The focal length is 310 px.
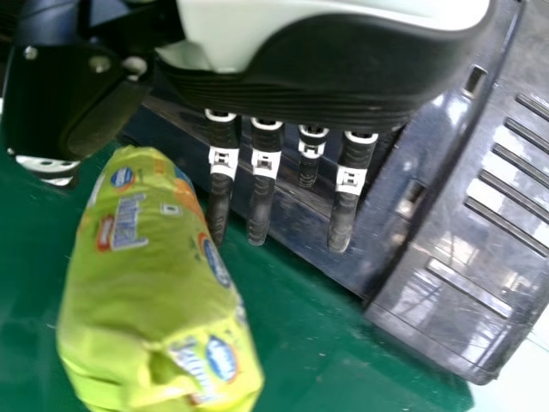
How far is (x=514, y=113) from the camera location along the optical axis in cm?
15.4

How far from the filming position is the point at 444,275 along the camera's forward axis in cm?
16.5

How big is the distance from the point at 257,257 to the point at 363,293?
81mm

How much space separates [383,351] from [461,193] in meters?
0.108

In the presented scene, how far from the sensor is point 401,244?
0.196 metres

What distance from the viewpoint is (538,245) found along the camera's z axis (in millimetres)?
146

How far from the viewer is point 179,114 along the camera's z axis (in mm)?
287

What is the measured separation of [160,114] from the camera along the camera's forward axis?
28.2cm

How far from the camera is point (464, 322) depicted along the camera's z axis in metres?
0.157

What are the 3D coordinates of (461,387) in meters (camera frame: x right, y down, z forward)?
(0.118, 0.136, 0.163)

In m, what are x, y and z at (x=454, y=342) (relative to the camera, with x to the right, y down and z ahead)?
(0.101, 0.095, 0.157)

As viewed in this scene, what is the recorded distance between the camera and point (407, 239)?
189 millimetres

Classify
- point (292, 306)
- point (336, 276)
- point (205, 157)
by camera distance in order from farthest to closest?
point (205, 157), point (336, 276), point (292, 306)

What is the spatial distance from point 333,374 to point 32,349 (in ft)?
0.420

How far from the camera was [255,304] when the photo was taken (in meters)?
0.170

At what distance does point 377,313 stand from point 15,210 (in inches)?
8.09

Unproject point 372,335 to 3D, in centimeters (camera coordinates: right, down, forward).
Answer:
(5.7, 10.0, 19.0)

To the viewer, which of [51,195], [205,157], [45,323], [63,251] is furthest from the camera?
[205,157]

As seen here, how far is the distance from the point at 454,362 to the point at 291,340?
0.105 m

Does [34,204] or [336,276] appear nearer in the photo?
[34,204]

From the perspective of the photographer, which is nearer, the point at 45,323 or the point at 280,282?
the point at 45,323

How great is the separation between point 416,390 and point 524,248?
103 mm

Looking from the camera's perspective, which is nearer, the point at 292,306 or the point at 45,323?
the point at 45,323
